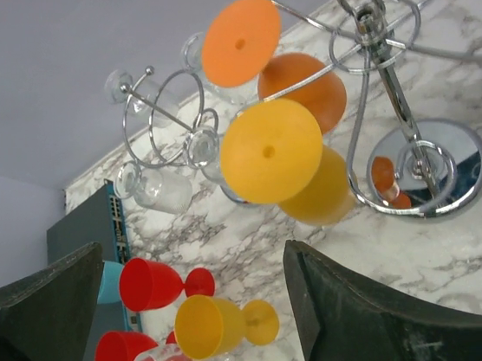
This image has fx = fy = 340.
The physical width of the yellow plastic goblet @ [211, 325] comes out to 69 mm.
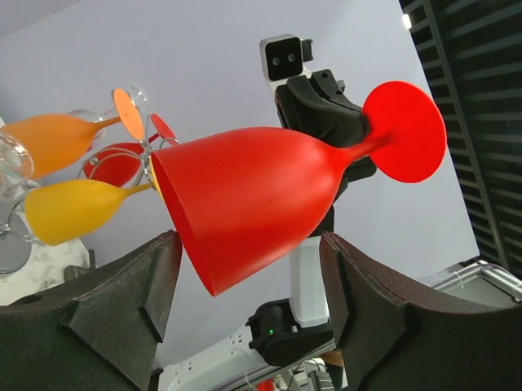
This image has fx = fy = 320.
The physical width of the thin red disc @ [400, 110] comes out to 58 mm.
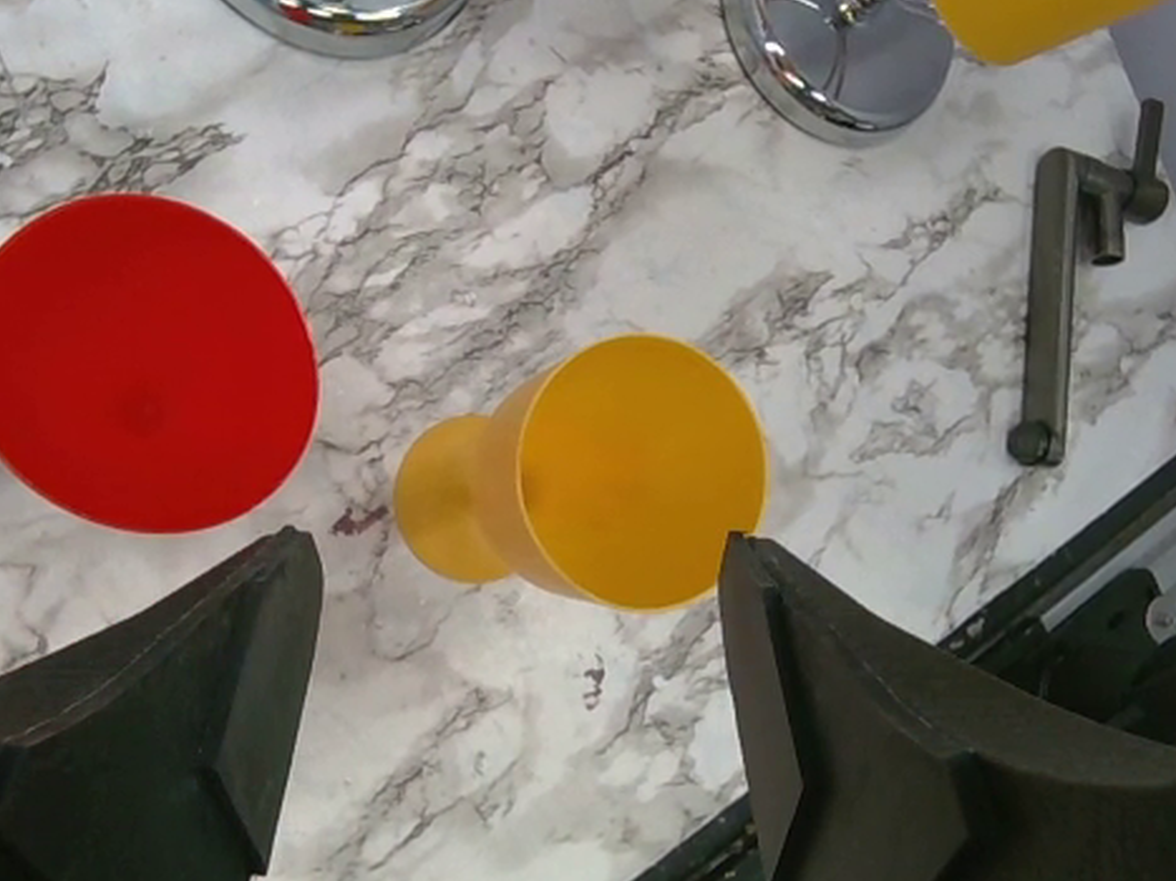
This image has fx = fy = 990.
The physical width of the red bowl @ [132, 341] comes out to 85 mm.
